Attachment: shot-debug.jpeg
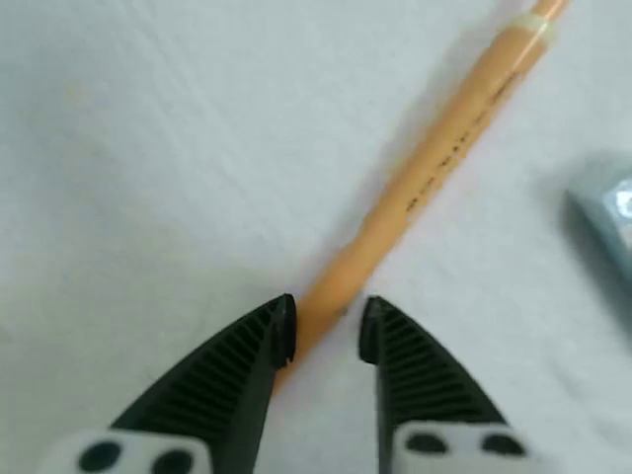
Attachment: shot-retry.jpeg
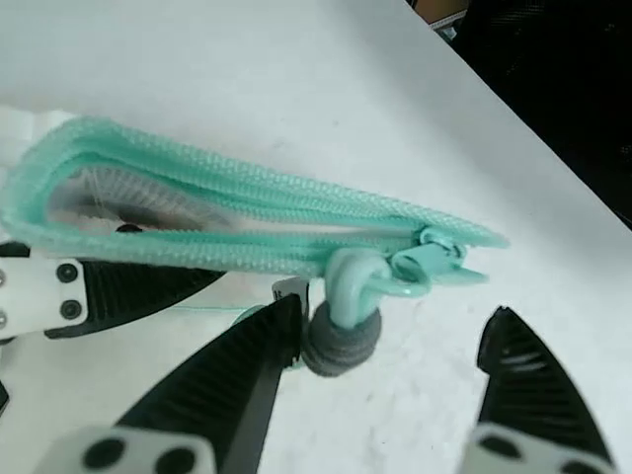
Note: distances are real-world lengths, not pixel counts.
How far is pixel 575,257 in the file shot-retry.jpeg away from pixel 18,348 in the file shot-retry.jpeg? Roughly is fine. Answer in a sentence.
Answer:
Pixel 18,348 in the file shot-retry.jpeg lies at a distance from pixel 575,257 in the file shot-retry.jpeg of about 46 cm.
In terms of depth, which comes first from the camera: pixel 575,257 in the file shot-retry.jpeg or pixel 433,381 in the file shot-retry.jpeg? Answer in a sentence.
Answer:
Of pixel 433,381 in the file shot-retry.jpeg and pixel 575,257 in the file shot-retry.jpeg, the one nearer the lens is pixel 433,381 in the file shot-retry.jpeg.
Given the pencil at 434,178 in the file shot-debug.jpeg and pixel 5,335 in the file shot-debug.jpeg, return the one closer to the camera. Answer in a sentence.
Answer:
When the pencil at 434,178 in the file shot-debug.jpeg and pixel 5,335 in the file shot-debug.jpeg are compared by distance to the camera, the closer is the pencil at 434,178 in the file shot-debug.jpeg.
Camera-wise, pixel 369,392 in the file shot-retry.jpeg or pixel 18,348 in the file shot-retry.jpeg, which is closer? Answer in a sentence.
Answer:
Out of pixel 369,392 in the file shot-retry.jpeg and pixel 18,348 in the file shot-retry.jpeg, closest to the camera is pixel 18,348 in the file shot-retry.jpeg.
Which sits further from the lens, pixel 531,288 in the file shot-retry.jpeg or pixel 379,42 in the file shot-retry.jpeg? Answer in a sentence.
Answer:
From the camera's viewpoint, the farther of pixel 379,42 in the file shot-retry.jpeg and pixel 531,288 in the file shot-retry.jpeg is pixel 379,42 in the file shot-retry.jpeg.
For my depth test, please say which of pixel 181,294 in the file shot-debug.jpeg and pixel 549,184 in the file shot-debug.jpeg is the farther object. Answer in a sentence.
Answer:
Measured from the camera, the farther of pixel 181,294 in the file shot-debug.jpeg and pixel 549,184 in the file shot-debug.jpeg is pixel 181,294 in the file shot-debug.jpeg.
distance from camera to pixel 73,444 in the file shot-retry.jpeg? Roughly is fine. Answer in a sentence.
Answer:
Along the camera's viewing axis, pixel 73,444 in the file shot-retry.jpeg is 7 cm out.
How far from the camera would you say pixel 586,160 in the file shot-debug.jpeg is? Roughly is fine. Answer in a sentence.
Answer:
The distance between the lens and pixel 586,160 in the file shot-debug.jpeg is 13 cm.
